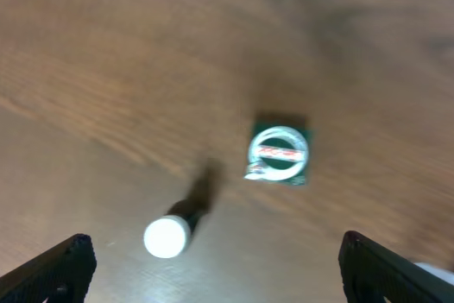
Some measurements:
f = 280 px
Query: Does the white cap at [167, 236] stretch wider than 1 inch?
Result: yes
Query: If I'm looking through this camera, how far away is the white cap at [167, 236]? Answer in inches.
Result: 8.4 inches
